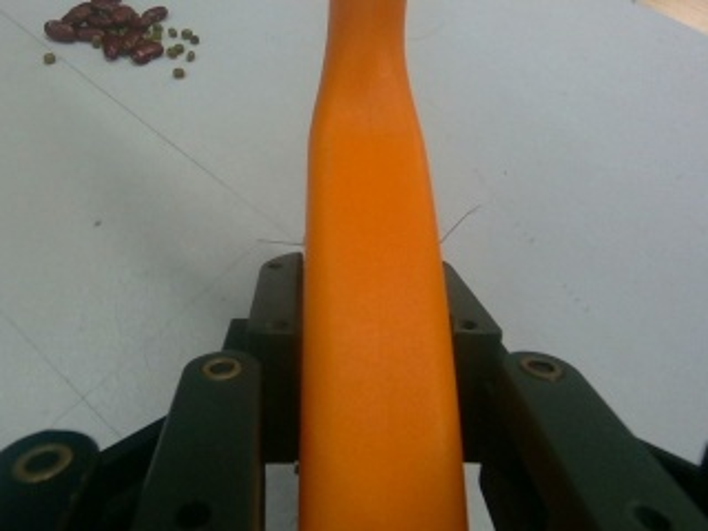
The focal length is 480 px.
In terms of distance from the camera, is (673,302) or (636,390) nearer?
(636,390)

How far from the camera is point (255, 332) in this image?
77 millimetres

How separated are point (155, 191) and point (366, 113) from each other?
12.7 centimetres

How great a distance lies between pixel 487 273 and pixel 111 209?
0.498ft

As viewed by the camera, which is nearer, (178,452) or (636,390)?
(178,452)

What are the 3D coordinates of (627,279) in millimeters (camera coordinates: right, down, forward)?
(113, 6, 211)

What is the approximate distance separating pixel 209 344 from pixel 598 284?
0.517ft

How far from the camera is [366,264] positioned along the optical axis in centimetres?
7.9

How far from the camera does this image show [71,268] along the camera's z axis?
0.542ft

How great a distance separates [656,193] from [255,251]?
7.54 inches

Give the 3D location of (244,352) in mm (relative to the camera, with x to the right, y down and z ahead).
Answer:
(-17, 14, 75)

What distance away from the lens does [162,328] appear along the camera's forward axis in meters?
0.16

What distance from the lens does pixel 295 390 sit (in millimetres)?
77

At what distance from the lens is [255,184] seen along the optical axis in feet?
0.66

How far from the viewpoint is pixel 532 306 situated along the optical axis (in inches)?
7.70

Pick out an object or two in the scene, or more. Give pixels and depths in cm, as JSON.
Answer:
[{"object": "orange handle", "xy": [377, 275], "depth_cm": 7.8}]

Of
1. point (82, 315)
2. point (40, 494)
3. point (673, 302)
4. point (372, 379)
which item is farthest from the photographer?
point (673, 302)

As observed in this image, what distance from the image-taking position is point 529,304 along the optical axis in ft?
0.64
